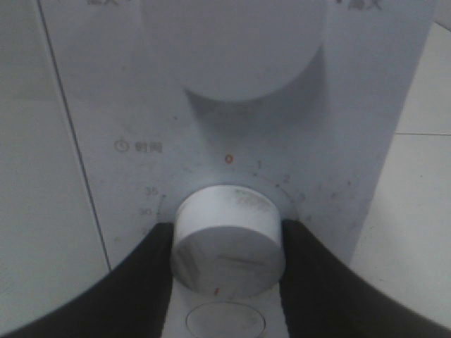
<question>Estimate how much forward motion is left before the fingertips draw level with the round button.</question>
<answer>~1.8 cm.</answer>
<question>To get the tool pointing straight at the white timer knob, which way do I go and by how much?</question>
<answer>0.1 cm to the right, 1.3 cm up.</answer>
<question>In camera terms, does the TCP go up or down to point at the round button?</question>
<answer>Down.</answer>
<question>Find the depth of the white timer knob.</question>
<answer>~10.2 cm.</answer>
